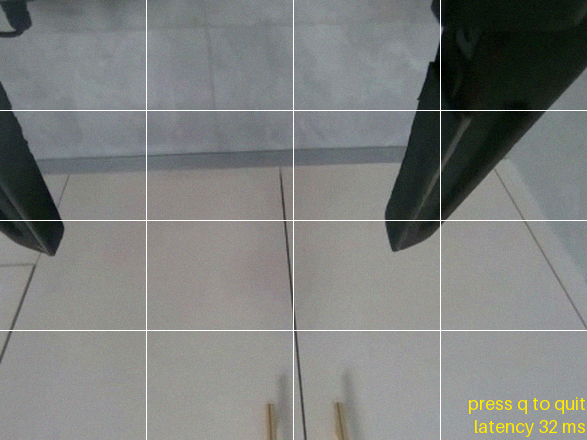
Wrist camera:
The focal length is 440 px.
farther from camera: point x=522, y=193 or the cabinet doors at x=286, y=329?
Point x=522, y=193
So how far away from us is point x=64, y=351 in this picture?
55.5 cm
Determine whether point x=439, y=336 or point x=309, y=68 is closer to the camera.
Point x=439, y=336
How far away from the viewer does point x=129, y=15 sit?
71.4 cm
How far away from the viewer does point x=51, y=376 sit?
53.1 cm
